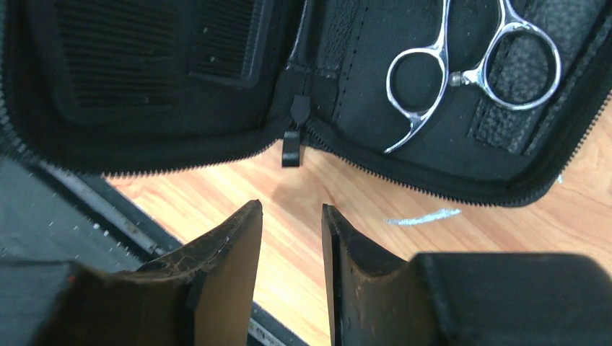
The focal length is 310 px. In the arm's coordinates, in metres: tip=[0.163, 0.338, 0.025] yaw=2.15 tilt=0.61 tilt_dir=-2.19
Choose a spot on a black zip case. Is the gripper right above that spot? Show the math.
Black zip case: pixel (156, 86)
Going straight down, the gripper lands at: (297, 199)
Error right in the picture ≈ -0.024 m
Error up in the picture ≈ 0.060 m
Picture right, in the arm's axes = (cos(yaw), sin(yaw)) = (cos(2.15), sin(2.15)) = (-0.547, 0.837)
Picture up, in the arm's axes = (-sin(yaw), cos(yaw)) = (-0.837, -0.547)
Move = error right · picture right + error up · picture up = -0.024 · (-0.547, 0.837) + 0.060 · (-0.837, -0.547) = (-0.037, -0.053) m
Goal = tip + move = (0.163, 0.338) + (-0.037, -0.053) = (0.126, 0.285) m
Distance to move = √((-0.037)² + (-0.053)²) = 0.065 m
Lined up (within 0.02 m)? 0.065 ≥ 0.02, so no
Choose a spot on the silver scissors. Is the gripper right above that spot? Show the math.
Silver scissors: pixel (513, 24)
Going straight down, the gripper lands at: (297, 199)
Error right in the picture ≈ 0.084 m
Error up in the picture ≈ 0.078 m
Picture right, in the arm's axes = (cos(yaw), sin(yaw)) = (cos(2.15), sin(2.15)) = (-0.547, 0.837)
Picture up, in the arm's axes = (-sin(yaw), cos(yaw)) = (-0.837, -0.547)
Move = error right · picture right + error up · picture up = 0.084 · (-0.547, 0.837) + 0.078 · (-0.837, -0.547) = (-0.111, 0.028) m
Goal = tip + move = (0.163, 0.338) + (-0.111, 0.028) = (0.052, 0.366) m
Distance to move = √((-0.111)² + 0.028²) = 0.114 m
Lined up (within 0.02 m)? 0.114 ≥ 0.02, so no
